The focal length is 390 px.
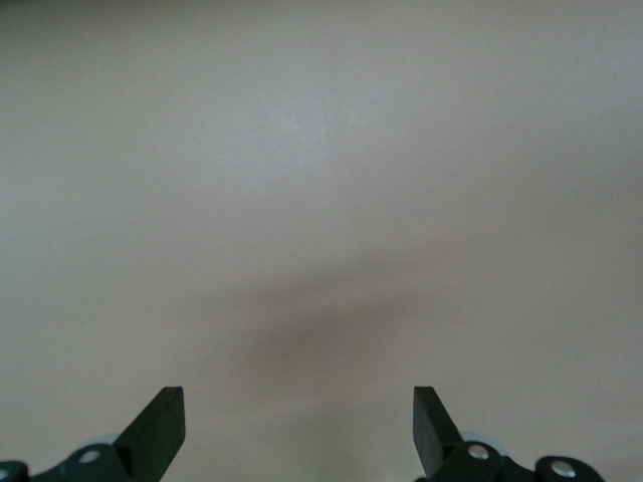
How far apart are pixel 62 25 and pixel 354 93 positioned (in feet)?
1.374

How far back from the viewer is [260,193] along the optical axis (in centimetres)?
58.5

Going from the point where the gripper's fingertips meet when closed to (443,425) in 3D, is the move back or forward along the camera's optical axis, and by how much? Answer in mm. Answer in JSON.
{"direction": "back", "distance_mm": 47}

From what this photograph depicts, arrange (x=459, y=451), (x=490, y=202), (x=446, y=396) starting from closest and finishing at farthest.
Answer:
(x=459, y=451) < (x=490, y=202) < (x=446, y=396)

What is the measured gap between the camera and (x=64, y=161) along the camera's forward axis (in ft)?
1.871

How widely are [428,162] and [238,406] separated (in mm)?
494

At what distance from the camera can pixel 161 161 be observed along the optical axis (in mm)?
574

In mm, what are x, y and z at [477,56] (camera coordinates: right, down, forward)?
(222, -274, 560)

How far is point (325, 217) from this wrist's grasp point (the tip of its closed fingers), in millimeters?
442

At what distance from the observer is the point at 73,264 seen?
596 mm

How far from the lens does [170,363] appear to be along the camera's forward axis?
62.6cm

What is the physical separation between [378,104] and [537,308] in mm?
410

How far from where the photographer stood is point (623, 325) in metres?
0.632

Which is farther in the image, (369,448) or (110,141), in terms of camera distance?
(369,448)

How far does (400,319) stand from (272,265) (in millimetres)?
220

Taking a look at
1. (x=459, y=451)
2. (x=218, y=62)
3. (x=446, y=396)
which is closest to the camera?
(x=459, y=451)

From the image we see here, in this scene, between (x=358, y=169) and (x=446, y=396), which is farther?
(x=446, y=396)

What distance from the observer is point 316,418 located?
2.120 feet

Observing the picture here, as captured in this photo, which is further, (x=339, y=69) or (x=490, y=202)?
(x=490, y=202)

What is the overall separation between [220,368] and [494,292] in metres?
0.457

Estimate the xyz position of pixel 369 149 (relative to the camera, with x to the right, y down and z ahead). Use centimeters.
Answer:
(6.6, -14.3, 57.8)

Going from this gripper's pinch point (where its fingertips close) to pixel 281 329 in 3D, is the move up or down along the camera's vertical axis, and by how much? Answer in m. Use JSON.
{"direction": "down", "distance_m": 0.072}

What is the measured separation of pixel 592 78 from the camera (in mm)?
569

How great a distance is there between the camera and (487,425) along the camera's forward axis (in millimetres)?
655

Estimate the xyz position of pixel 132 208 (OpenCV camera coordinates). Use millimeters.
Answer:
(-290, -56, 584)

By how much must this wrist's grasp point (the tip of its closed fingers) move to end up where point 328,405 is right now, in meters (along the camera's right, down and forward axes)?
(0.016, 0.203, 0.479)

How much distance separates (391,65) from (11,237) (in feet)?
2.047
